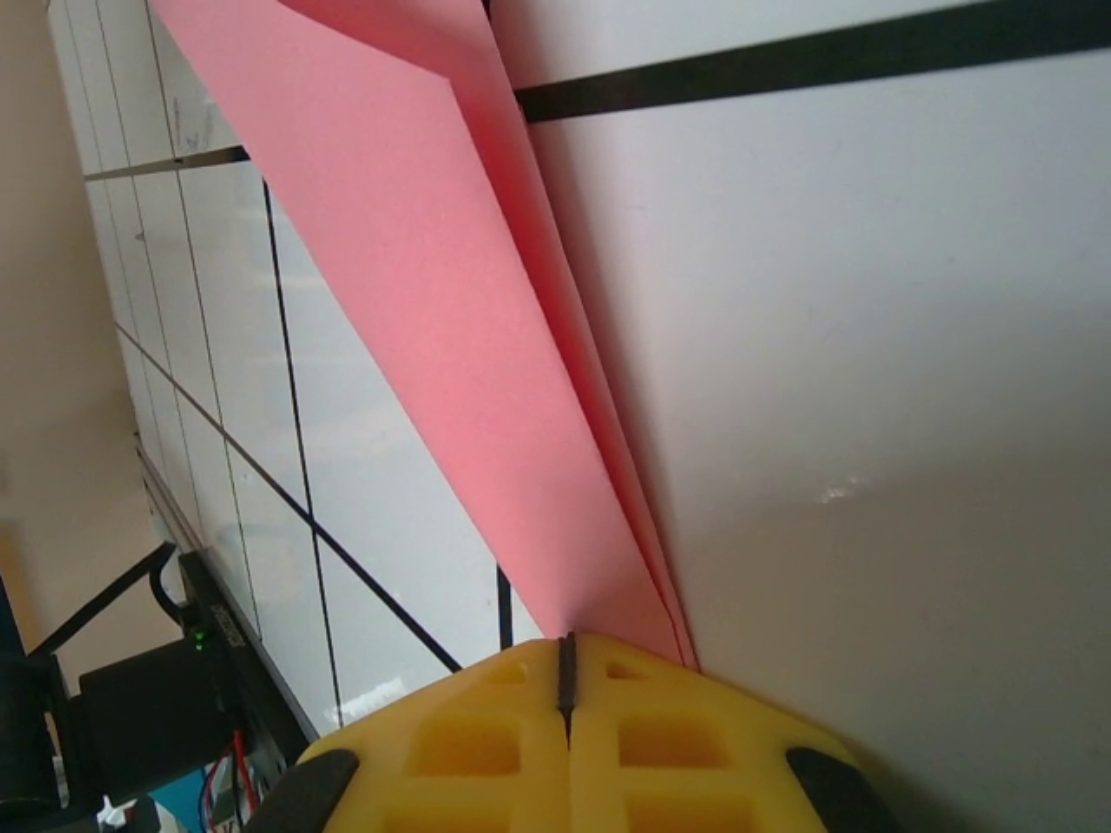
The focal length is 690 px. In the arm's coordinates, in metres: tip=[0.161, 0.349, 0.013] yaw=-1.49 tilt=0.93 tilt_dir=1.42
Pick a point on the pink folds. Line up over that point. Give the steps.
Pink folds: at (452, 295)
Spot straight below the gripper: (601, 661)
Error right in the picture ≈ -0.018 m
Error up in the picture ≈ 0.051 m
Picture right, in the arm's axes = (cos(yaw), sin(yaw)) = (cos(-1.49), sin(-1.49)) = (0.081, -0.997)
Picture up, in the arm's axes = (-sin(yaw), cos(yaw)) = (0.997, 0.081)
Move = error right * picture right + error up * picture up = -0.018 * (0.081, -0.997) + 0.051 * (0.997, 0.081) = (0.049, 0.022) m
Goal = tip + move = (0.161, 0.349) + (0.049, 0.022) = (0.210, 0.371) m
Length of the move = sqrt(0.049^2 + 0.022^2) = 0.054 m
Lined up before moving (within 0.02 m)? 0.054 >= 0.02, so no
